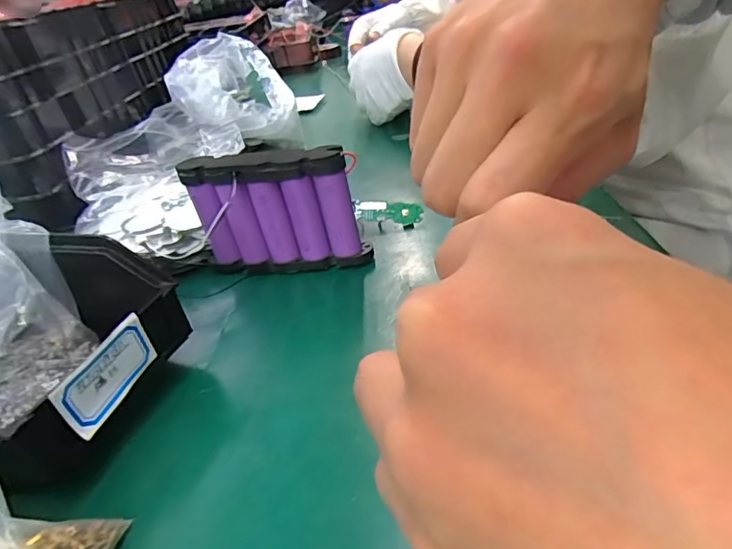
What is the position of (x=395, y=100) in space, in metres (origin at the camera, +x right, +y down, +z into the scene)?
(0.038, -0.202, 0.573)

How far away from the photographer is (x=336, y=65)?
1.129m

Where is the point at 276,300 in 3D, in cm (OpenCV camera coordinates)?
(-5.7, 1.7, 34.2)

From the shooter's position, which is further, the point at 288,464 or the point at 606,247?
the point at 288,464

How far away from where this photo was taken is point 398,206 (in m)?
0.399

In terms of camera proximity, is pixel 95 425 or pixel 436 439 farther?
pixel 95 425

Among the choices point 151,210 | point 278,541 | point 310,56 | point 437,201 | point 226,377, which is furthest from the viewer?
point 310,56

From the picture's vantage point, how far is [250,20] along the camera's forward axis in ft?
3.720

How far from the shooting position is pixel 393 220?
39.6 centimetres

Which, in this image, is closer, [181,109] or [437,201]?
[437,201]

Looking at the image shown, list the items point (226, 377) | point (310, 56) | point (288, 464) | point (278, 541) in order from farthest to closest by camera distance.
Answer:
point (310, 56), point (226, 377), point (288, 464), point (278, 541)

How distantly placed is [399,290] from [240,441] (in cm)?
13.0

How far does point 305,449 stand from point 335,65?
41.80 inches

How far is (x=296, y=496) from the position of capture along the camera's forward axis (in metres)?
0.207

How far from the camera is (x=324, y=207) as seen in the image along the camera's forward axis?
1.096 feet

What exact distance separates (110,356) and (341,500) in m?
0.127

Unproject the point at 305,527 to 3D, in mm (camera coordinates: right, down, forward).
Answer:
(-22, 97, 194)

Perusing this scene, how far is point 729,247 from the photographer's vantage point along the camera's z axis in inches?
22.81

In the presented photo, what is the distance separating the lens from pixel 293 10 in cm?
151.9

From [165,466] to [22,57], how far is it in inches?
16.00

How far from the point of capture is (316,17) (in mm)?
1543

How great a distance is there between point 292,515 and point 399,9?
28.18 inches

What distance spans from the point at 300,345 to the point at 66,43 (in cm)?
41.4
